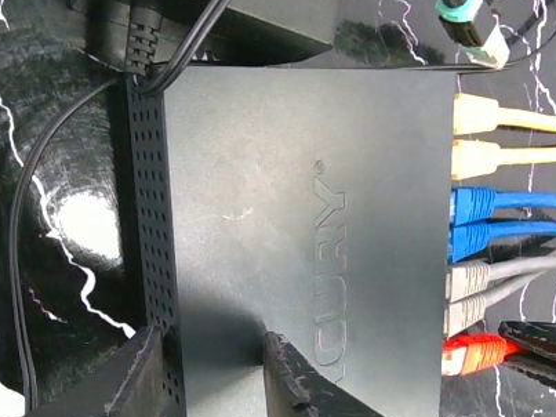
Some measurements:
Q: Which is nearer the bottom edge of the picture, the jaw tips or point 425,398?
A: Point 425,398.
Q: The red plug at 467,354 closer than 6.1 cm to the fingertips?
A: No.
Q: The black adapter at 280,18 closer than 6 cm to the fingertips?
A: No.
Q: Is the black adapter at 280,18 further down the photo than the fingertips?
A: No.
